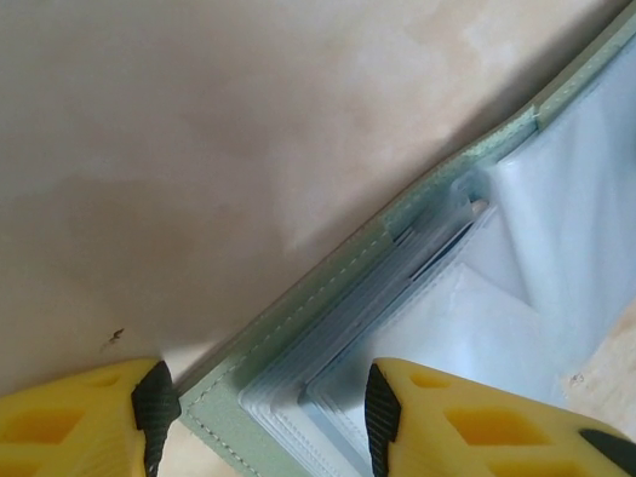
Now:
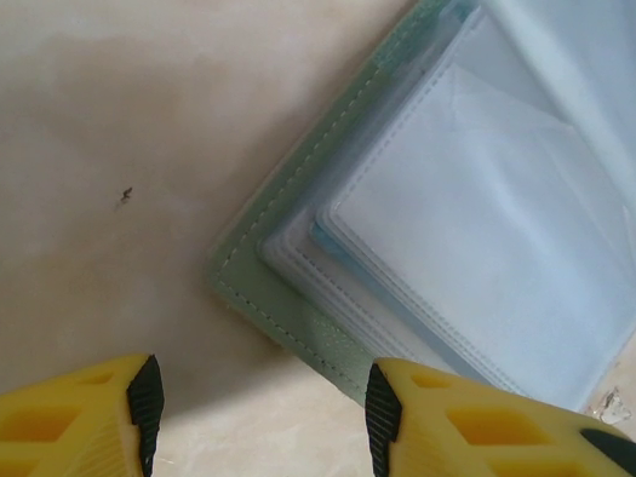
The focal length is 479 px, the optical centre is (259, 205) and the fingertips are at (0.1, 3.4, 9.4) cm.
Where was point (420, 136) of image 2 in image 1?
[413, 316]
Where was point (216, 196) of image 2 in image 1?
[205, 339]
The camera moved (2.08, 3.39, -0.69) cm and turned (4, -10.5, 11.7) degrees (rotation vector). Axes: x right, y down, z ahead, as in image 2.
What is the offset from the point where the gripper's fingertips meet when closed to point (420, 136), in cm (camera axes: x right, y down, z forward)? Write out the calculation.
Same point in image 1: (413, 316)
Lens distortion: small
Without the rotation = (413, 316) rotated by (-4, 10.5, -11.7) degrees = (546, 316)
Parallax in y = 316 - 136 = 180 px
Pixels from centre = 316 - 205 = 111 px
Depth = (focal length * move down - pixels from centre * move ahead) / parallax = (479 * 3.39 - 111 * (-0.69)) / 180 = (1623.81 - (-76.59)) / 180 = 1700.4 / 180 = 9.4 cm
Right of the camera = (x - centre x) * depth / focal length = (420 - 259) * 9.4 / 479 = 3.2 cm
Down from the camera = (y - centre y) * depth / focal length = (136 - 205) * 9.4 / 479 = -1.4 cm
Offset = (right, down, depth) - fingertips = (3.2, -1.4, 9.4) - (0.1, 3.4, 9.4) = (3.1, -4.8, 0.0) cm
Would closing now pinch that exact spot? no
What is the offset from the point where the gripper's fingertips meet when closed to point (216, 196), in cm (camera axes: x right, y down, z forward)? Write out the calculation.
Same point in image 1: (205, 339)
Lens distortion: small
Without the rotation = (205, 339) rotated by (-4, 10.5, -11.7) degrees = (325, 375)
Parallax in y = 375 - 196 = 179 px
Pixels from centre = 375 - 205 = 170 px
Depth = (focal length * move down - pixels from centre * move ahead) / parallax = (479 * 3.39 - 170 * (-0.69)) / 179 = (1623.81 - (-117.3)) / 179 = 1741.11 / 179 = 9.7 cm
Right of the camera = (x - centre x) * depth / focal length = (216 - 259) * 9.7 / 479 = -0.9 cm
Down from the camera = (y - centre y) * depth / focal length = (196 - 205) * 9.7 / 479 = -0.2 cm
Offset = (right, down, depth) - fingertips = (-0.9, -0.2, 9.7) - (0.1, 3.4, 9.4) = (-1.0, -3.6, 0.3) cm
Would closing now pinch that exact spot? no
